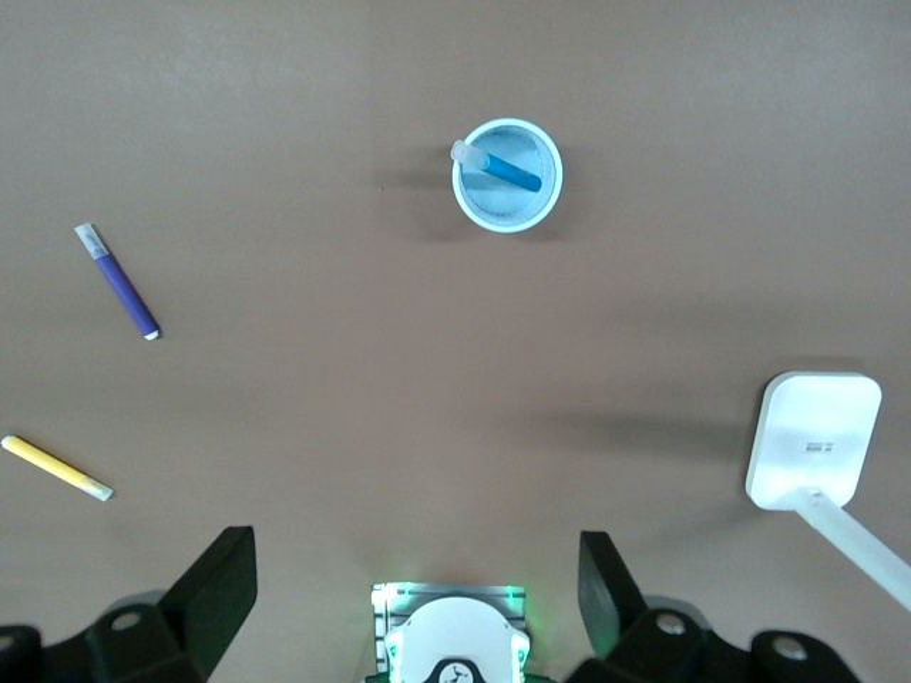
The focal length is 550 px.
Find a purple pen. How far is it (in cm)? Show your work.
Position in the image: (108, 266)
Edges: (82, 225), (155, 337)
Size in pixels = √((155 − 82)² + (337 − 225)²) = 134 px
Real size ≈ 13.3 cm
Distance from the camera = focal length × real size ÷ size in pixels = 550 × 13.3 ÷ 134 = 54.6 cm
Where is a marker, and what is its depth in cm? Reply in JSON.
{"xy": [14, 444], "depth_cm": 64.2}
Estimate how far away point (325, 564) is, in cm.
69.5
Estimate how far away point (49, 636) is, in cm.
74.3
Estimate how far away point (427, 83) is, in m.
0.516
